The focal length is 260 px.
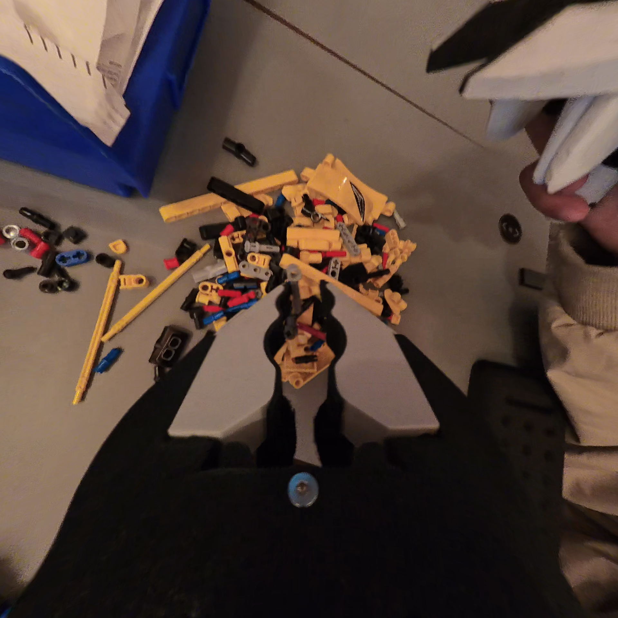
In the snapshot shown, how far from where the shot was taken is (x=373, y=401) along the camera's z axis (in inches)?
2.80

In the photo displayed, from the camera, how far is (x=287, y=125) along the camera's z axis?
212 mm

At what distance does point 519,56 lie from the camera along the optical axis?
0.08 m

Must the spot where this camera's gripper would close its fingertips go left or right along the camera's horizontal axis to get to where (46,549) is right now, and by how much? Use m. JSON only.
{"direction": "left", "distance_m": 0.144}

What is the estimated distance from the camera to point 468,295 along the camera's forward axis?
0.26m

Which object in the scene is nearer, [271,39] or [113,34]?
[113,34]

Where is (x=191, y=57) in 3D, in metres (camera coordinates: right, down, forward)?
(-0.073, -0.157, 0.162)

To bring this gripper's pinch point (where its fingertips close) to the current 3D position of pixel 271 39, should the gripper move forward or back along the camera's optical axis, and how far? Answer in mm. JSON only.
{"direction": "forward", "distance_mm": 61}

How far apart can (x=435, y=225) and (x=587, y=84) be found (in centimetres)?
18.1

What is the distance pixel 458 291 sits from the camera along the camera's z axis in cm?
25.5

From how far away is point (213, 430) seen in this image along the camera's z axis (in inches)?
2.50

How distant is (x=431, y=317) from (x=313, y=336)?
12.4 cm

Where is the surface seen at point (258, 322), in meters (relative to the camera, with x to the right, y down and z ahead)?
(-0.019, 0.005, 0.101)

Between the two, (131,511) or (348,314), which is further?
(348,314)

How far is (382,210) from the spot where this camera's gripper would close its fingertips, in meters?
0.12

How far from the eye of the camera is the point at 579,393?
21.8cm

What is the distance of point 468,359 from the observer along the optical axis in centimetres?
25.2

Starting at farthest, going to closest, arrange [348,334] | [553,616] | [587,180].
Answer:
[587,180]
[348,334]
[553,616]

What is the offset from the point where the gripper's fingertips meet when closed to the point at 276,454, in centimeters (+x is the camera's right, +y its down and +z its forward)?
(-2.4, 11.8, 3.3)

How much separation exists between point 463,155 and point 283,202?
21.0 cm

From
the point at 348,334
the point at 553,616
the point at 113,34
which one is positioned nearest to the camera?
the point at 553,616

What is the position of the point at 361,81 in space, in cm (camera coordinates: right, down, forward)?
(4.9, -20.9, 23.9)

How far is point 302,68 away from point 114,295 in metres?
0.23

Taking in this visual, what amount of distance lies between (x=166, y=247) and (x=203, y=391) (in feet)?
0.45

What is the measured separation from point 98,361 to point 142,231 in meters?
0.09

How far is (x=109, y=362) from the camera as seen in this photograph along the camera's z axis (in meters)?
0.16

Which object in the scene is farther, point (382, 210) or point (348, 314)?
point (382, 210)
